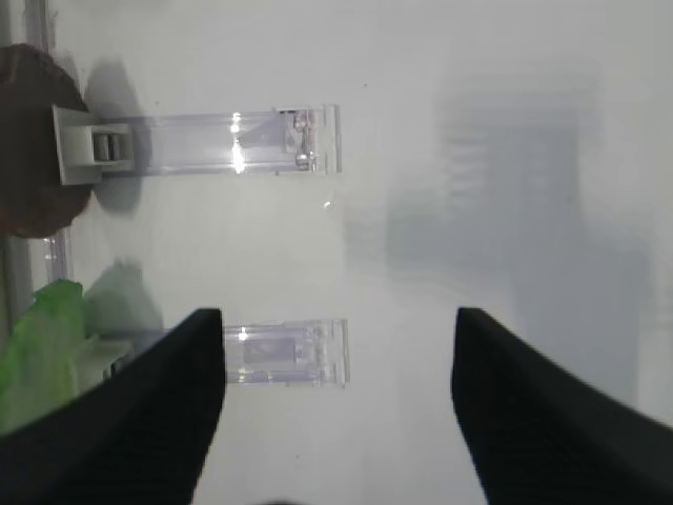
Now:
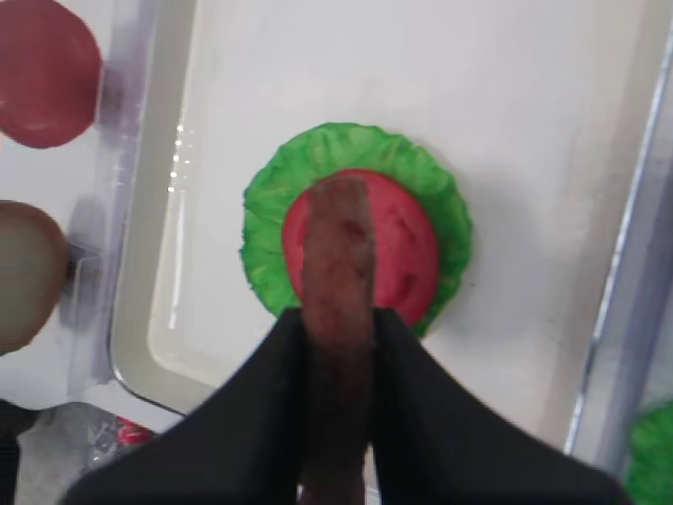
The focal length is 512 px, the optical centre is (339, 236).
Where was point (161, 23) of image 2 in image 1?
out of view
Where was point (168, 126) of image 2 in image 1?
out of view
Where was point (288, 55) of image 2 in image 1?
out of view
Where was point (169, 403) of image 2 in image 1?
out of view
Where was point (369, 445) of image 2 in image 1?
on the gripper
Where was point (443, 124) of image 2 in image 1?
out of view
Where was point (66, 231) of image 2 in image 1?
out of view
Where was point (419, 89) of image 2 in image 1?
out of view
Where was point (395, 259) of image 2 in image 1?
out of view
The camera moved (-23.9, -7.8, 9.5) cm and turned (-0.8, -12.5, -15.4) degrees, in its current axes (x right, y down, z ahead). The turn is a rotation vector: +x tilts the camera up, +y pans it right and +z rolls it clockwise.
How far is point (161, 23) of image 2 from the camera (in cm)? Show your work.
Same point in image 1: out of view, so can't triangulate
Depth by eye ≈ 28.3 cm
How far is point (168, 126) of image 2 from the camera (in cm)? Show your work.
Same point in image 1: out of view, so can't triangulate
Depth by eye ≈ 30.3 cm
